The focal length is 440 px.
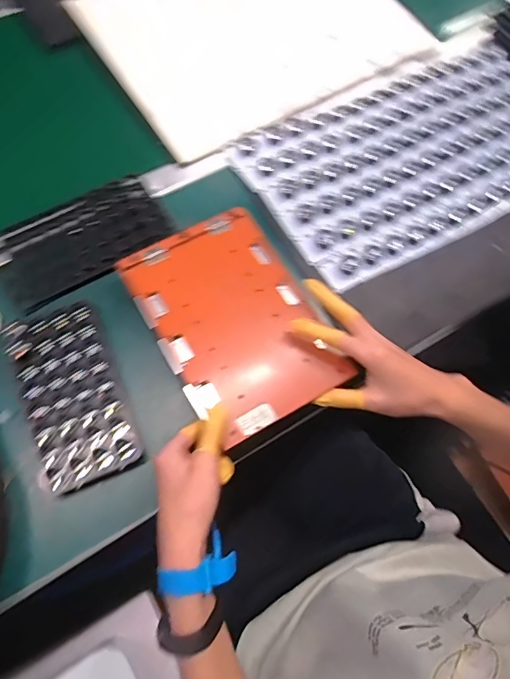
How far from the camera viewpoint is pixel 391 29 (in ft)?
2.564

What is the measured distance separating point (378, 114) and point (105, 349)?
50.3 centimetres

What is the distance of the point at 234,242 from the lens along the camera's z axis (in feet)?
1.703

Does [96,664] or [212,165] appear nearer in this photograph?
[96,664]

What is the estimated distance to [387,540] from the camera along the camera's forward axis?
565 millimetres

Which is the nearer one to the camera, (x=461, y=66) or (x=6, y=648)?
(x=6, y=648)

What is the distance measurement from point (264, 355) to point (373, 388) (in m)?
0.117

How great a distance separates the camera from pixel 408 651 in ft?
0.988

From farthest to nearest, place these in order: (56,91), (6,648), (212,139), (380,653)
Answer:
(212,139)
(56,91)
(6,648)
(380,653)

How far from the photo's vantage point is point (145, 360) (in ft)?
1.643

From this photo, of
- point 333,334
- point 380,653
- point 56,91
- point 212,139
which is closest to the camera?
point 380,653

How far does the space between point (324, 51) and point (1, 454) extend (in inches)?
35.18

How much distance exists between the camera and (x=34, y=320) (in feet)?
1.633

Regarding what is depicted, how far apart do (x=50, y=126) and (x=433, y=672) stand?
0.796 metres

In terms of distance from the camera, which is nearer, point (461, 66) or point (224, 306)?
point (224, 306)

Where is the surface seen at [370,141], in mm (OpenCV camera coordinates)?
(163, -279, 627)

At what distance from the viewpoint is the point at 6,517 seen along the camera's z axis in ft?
1.404

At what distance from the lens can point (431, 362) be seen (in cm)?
107.4

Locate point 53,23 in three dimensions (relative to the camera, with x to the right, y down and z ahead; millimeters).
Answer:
(-338, -531, 725)

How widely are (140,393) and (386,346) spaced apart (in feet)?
0.884

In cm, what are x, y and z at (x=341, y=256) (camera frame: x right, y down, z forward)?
(10.8, -10.5, 56.1)

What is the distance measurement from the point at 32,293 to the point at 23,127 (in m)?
0.332

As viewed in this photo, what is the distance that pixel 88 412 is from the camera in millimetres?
465
